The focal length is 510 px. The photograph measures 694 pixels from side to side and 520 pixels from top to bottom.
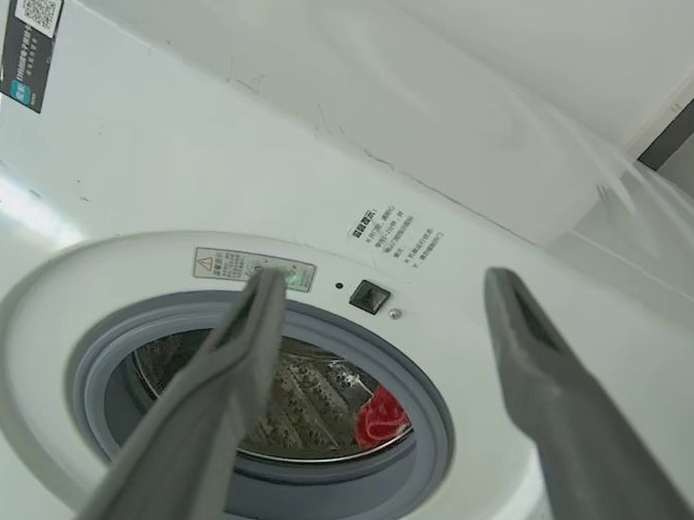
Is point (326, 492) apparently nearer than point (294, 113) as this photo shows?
No

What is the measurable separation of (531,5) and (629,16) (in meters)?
0.151

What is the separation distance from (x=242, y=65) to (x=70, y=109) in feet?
0.313

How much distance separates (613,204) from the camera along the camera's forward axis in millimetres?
467

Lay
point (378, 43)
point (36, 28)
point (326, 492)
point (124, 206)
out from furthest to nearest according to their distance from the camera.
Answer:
point (326, 492) → point (378, 43) → point (124, 206) → point (36, 28)

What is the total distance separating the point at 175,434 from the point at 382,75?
373 millimetres

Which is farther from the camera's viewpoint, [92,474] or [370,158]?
[92,474]

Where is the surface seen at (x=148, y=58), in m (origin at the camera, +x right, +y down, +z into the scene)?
(-0.099, -0.101, 0.255)

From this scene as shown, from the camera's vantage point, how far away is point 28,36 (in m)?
0.257

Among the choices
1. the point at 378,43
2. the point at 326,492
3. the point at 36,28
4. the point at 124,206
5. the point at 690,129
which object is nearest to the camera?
the point at 36,28

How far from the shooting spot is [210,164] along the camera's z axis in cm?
28.4

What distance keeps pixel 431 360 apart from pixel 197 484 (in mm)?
326

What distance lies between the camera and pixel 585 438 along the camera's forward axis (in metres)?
0.069

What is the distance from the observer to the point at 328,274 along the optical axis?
34.3 centimetres

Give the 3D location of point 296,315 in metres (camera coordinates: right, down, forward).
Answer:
(-0.037, 0.040, 0.370)

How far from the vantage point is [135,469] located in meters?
0.068

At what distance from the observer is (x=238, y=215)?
301 mm

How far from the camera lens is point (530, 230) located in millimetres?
304

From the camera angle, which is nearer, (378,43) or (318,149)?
(318,149)

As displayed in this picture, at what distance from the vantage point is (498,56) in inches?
31.35

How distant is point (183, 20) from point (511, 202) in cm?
22.4

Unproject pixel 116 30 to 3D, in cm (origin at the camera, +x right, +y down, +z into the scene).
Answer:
(-11.3, -11.3, 24.9)

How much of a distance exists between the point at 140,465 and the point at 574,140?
2.239 feet
